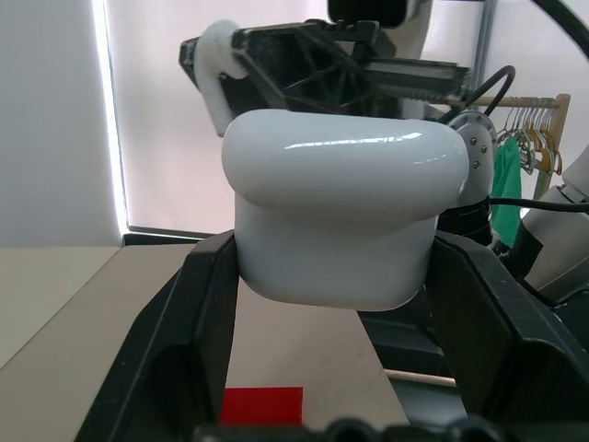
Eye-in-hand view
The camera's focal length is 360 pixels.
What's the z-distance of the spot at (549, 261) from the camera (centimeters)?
Approx. 27.5 centimeters.
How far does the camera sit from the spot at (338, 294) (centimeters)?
Approx. 9.4 centimeters.
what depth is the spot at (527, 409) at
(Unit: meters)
Approx. 0.063 meters.
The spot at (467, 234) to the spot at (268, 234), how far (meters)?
Approx. 0.227 meters.
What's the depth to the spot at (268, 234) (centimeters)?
Approx. 8.8 centimeters.
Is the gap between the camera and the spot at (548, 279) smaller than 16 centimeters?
No.
